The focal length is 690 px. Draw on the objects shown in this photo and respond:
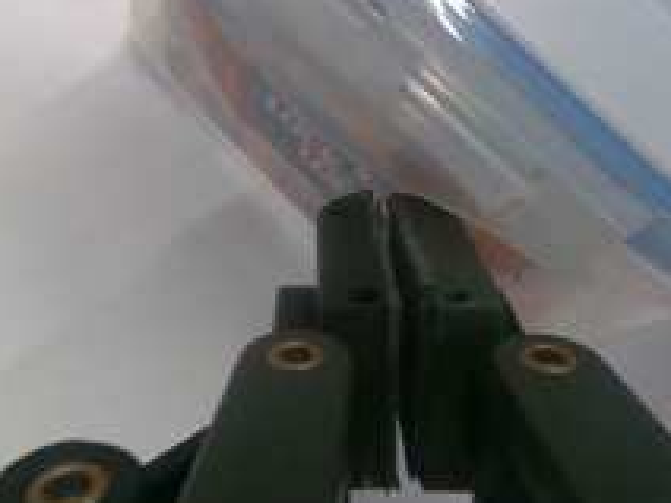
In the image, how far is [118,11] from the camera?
0.730 feet

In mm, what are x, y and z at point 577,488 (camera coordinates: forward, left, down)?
(59, -21, 21)

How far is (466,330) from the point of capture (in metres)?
0.086

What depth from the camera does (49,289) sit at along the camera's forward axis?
0.178m

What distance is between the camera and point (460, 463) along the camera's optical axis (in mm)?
89

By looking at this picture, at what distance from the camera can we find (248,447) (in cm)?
6.5

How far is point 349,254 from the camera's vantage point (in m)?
0.104

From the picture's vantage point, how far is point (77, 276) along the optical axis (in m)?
0.182

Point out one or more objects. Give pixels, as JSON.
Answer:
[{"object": "container", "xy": [615, 45]}, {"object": "side latch", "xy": [466, 140]}]

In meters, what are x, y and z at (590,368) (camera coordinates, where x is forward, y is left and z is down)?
(0.077, -0.029, 0.013)

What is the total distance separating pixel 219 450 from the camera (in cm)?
6.4
